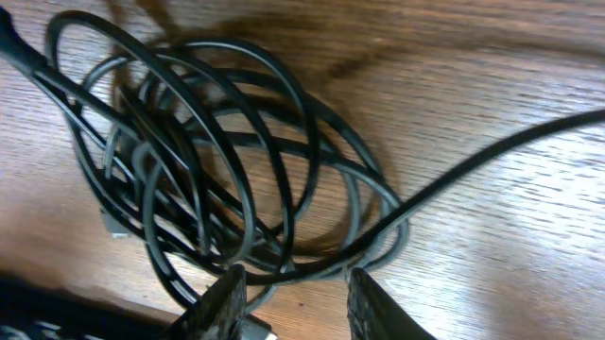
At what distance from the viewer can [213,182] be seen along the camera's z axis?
119 millimetres

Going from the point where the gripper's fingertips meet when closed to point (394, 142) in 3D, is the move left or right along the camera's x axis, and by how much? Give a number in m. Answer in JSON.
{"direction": "right", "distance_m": 0.031}

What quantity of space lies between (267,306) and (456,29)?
0.531 ft

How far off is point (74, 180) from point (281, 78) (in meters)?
0.128

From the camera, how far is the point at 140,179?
117 mm

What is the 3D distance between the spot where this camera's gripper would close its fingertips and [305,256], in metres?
0.049

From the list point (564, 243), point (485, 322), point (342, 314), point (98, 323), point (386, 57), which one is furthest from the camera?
point (98, 323)

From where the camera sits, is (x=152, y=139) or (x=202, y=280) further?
(x=202, y=280)

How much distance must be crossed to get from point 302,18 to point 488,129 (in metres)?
0.064

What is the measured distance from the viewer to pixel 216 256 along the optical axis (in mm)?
126

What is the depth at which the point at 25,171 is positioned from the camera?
6.20 inches

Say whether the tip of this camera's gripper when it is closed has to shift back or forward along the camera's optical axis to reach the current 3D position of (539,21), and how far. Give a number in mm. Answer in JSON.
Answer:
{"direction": "back", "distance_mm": 21}

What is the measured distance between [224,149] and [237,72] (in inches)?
0.99

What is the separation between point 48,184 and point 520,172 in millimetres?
212

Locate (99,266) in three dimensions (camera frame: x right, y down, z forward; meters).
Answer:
(-0.130, 0.063, 0.197)

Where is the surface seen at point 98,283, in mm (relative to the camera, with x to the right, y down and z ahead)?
(-140, 80, 212)

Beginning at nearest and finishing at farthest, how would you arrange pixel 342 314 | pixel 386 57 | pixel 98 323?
1. pixel 386 57
2. pixel 342 314
3. pixel 98 323

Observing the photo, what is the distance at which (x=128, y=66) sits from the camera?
0.106m

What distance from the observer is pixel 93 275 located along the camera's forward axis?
0.677 ft

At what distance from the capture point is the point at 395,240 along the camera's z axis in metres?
0.122

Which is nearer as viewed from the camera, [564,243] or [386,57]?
[386,57]

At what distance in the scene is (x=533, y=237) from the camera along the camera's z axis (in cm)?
10.9

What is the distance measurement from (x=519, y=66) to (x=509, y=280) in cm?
8.8

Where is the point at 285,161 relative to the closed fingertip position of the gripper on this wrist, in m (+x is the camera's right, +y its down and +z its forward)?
(-0.005, -0.038, 0.021)

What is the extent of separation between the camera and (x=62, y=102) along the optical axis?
0.106m

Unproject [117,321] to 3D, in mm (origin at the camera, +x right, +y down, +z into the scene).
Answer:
(-137, 115, 229)
